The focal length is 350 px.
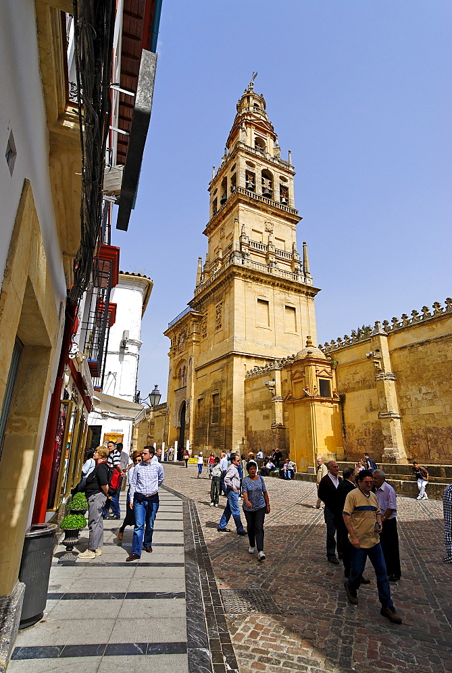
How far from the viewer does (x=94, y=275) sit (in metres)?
6.17

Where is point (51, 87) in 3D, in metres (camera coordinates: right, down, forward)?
(-1.33, -1.90, 2.70)

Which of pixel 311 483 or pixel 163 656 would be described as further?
pixel 311 483

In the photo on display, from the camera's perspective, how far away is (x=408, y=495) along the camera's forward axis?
11088mm

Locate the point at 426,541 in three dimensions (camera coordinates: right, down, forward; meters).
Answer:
(3.61, 3.68, 6.35)

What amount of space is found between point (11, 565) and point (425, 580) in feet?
15.9

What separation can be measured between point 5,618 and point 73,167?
386 centimetres

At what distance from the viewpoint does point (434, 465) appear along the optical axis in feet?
38.4

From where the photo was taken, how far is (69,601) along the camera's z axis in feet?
12.2

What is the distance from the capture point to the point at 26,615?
3.15 m

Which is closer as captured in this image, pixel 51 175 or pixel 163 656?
pixel 163 656

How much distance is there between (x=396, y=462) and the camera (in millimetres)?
13463

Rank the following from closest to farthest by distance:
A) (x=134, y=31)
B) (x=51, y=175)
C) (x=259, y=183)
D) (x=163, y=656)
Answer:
(x=163, y=656)
(x=51, y=175)
(x=134, y=31)
(x=259, y=183)

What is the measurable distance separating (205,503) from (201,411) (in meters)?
16.6

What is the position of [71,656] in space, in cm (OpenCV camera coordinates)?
(-119, 246, 272)

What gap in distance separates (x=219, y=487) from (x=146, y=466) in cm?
546

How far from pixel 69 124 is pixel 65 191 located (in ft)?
2.30

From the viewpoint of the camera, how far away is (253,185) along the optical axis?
31885 mm

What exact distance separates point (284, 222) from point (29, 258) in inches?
1220

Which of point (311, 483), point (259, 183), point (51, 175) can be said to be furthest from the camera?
point (259, 183)

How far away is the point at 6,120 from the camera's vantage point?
191 cm

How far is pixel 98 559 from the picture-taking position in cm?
513
